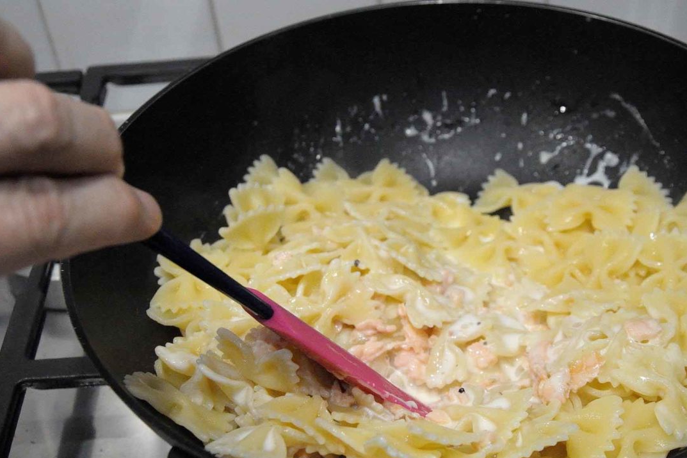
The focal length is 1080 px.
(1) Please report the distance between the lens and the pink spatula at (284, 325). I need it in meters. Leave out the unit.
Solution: 0.428
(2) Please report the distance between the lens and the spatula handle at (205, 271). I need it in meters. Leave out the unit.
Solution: 0.380
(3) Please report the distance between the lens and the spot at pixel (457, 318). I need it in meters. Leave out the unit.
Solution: 0.495
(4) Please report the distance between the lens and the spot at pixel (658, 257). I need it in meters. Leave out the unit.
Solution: 0.504
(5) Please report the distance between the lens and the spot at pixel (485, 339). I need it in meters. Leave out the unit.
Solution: 0.488
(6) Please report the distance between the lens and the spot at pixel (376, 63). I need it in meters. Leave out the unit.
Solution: 0.541
